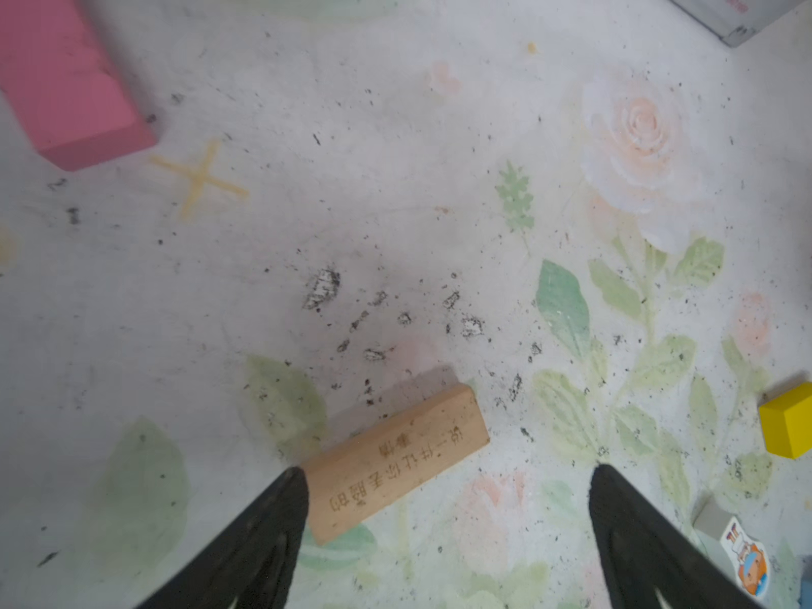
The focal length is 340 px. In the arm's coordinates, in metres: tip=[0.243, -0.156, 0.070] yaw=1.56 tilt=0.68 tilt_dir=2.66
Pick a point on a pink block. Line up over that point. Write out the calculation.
Pink block: at (59, 102)
Going straight down, the gripper lands at: (408, 444)
Gap right in the image: about -0.114 m
Gap up in the image: about 0.108 m
Image right, in the arm's axes = (cos(yaw), sin(yaw)) = (cos(1.56), sin(1.56)) = (0.011, 1.000)
Image up, in the arm's axes = (-sin(yaw), cos(yaw)) = (-1.000, 0.011)
Move = gap right * image right + gap up * image up = -0.114 * (0.011, 1.000) + 0.108 * (-1.000, 0.011) = (-0.109, -0.113) m
New position = tip + move = (0.243, -0.156) + (-0.109, -0.113) = (0.134, -0.269) m
Distance to move = sqrt((-0.109)^2 + (-0.113)^2) = 0.157 m
Lined up before the move (within 0.02 m)? 0.157 >= 0.02, so no
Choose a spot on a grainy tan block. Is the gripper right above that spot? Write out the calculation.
Grainy tan block: at (380, 464)
Going straight down, the gripper lands at: (408, 444)
Gap right in the image: about -0.011 m
Gap up in the image: about -0.006 m
Image right, in the arm's axes = (cos(yaw), sin(yaw)) = (cos(1.56), sin(1.56)) = (0.011, 1.000)
Image up, in the arm's axes = (-sin(yaw), cos(yaw)) = (-1.000, 0.011)
Move = gap right * image right + gap up * image up = -0.011 * (0.011, 1.000) + (-0.006) * (-1.000, 0.011) = (0.006, -0.011) m
New position = tip + move = (0.243, -0.156) + (0.006, -0.011) = (0.249, -0.167) m
Distance to move = sqrt(0.006^2 + (-0.011)^2) = 0.013 m
Lined up (within 0.02 m)? 0.013 < 0.02, so yes
